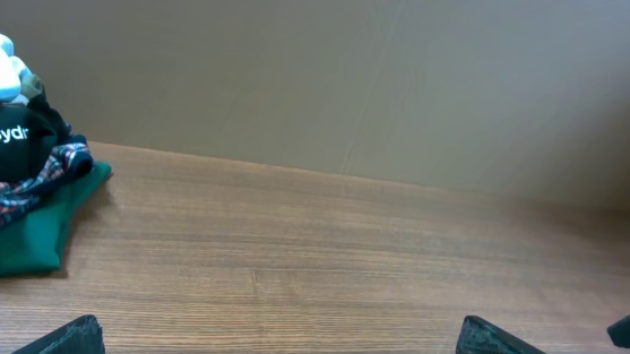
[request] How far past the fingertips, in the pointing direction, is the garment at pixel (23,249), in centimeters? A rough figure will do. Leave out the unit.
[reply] 19
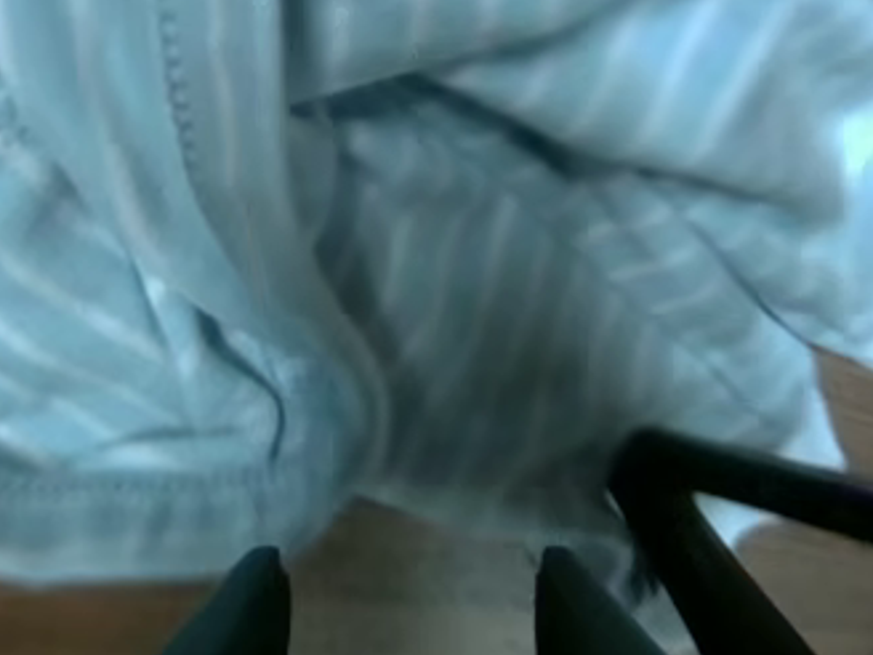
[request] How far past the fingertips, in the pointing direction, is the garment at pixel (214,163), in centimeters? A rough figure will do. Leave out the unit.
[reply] 3
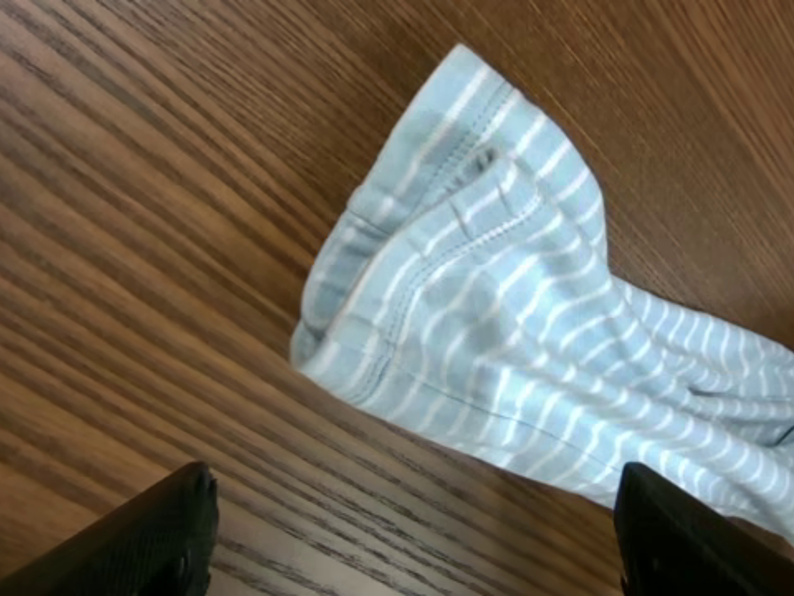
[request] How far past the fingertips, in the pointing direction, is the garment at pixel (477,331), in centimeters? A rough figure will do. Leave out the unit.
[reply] 7
